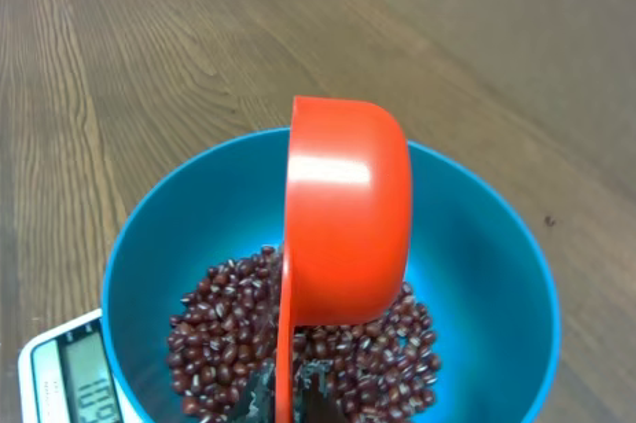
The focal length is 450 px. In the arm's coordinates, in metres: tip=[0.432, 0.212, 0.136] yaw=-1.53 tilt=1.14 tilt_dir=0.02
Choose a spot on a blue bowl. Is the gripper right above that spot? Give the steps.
Blue bowl: pixel (208, 216)
Going straight down, the gripper lands at: (296, 393)
Gap right in the image ≈ -0.040 m
Gap up in the image ≈ 0.114 m
Image right, in the arm's axes = (cos(yaw), sin(yaw)) = (cos(-1.53), sin(-1.53)) = (0.041, -0.999)
Image up, in the arm's axes = (-sin(yaw), cos(yaw)) = (0.999, 0.041)
Move = gap right · image right + gap up · image up = -0.040 · (0.041, -0.999) + 0.114 · (0.999, 0.041) = (0.112, 0.045) m
Goal = tip + move = (0.432, 0.212) + (0.112, 0.045) = (0.544, 0.257) m
Length of the move = √(0.112² + 0.045²) = 0.121 m
Lined up (within 0.02 m)? 0.121 ≥ 0.02, so no
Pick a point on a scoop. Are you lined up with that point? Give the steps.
Scoop: pixel (348, 177)
Going straight down, the gripper lands at: (296, 393)
Gap right in the image ≈ 0.009 m
Gap up in the image ≈ 0.036 m
Image right, in the arm's axes = (cos(yaw), sin(yaw)) = (cos(-1.53), sin(-1.53)) = (0.041, -0.999)
Image up, in the arm's axes = (-sin(yaw), cos(yaw)) = (0.999, 0.041)
Move = gap right · image right + gap up · image up = 0.009 · (0.041, -0.999) + 0.036 · (0.999, 0.041) = (0.036, -0.008) m
Goal = tip + move = (0.432, 0.212) + (0.036, -0.008) = (0.468, 0.204) m
Length of the move = √(0.036² + (-0.008)²) = 0.037 m
Lined up (within 0.02 m)? 0.037 ≥ 0.02, so no
